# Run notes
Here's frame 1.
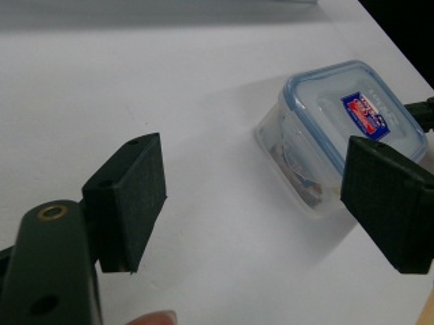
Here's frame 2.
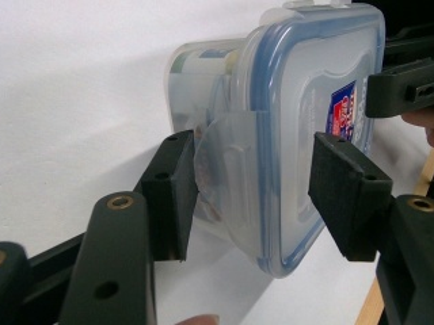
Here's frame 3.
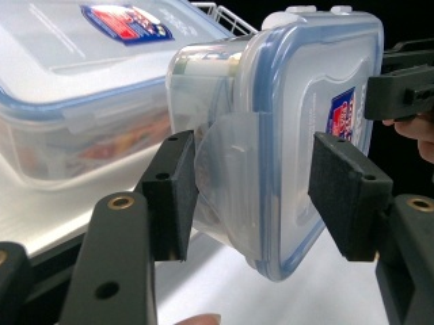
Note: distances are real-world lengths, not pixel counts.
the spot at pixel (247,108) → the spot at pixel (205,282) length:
34 centimetres
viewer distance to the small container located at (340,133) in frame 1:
17 centimetres
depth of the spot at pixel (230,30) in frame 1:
27 centimetres
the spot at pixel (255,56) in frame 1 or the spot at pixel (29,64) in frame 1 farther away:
the spot at pixel (255,56) in frame 1
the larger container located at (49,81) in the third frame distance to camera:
15 centimetres
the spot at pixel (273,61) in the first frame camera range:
27 centimetres
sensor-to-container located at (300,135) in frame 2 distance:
11 centimetres
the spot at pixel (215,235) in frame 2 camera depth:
14 centimetres
